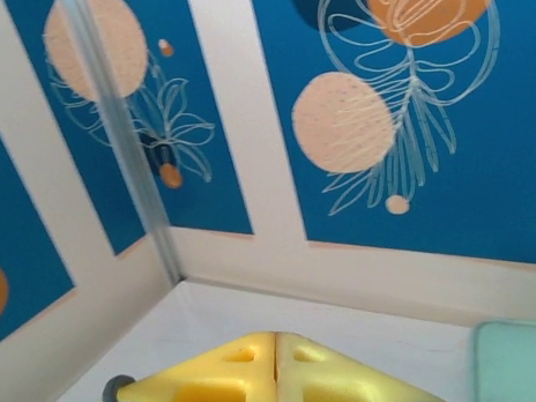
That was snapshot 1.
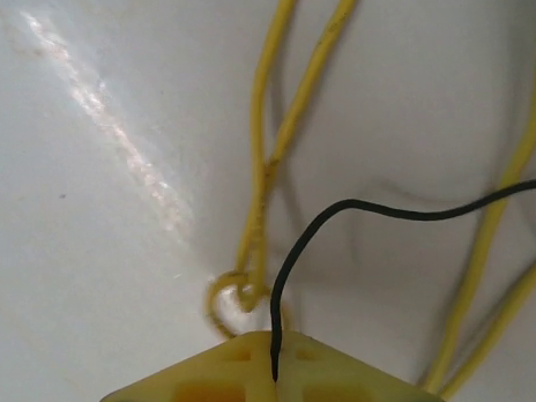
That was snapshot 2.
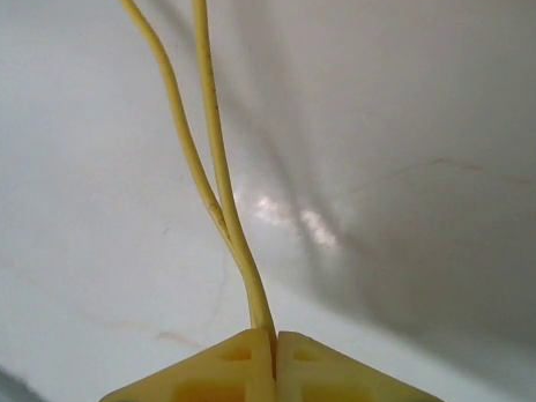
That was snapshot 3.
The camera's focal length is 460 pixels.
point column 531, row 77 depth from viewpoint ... 3.2in
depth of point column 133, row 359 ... 6.1in
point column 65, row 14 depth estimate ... 5.1in
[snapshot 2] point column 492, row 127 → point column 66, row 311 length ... 4.2in
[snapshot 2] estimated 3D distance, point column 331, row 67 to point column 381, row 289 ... 2.0in
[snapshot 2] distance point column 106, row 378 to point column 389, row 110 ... 3.8in
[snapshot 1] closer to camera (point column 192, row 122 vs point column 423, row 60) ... Point column 423, row 60
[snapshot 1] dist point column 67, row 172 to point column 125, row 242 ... 8.3in
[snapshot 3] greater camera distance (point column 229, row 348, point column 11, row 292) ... Point column 11, row 292
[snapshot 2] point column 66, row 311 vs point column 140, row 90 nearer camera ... Point column 140, row 90
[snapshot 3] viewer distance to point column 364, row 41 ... 3.7in
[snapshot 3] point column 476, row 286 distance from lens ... 3.8in
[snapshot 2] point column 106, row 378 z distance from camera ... 4.7in
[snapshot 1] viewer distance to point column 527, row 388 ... 20.9in
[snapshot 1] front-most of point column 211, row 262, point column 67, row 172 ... Point column 67, row 172
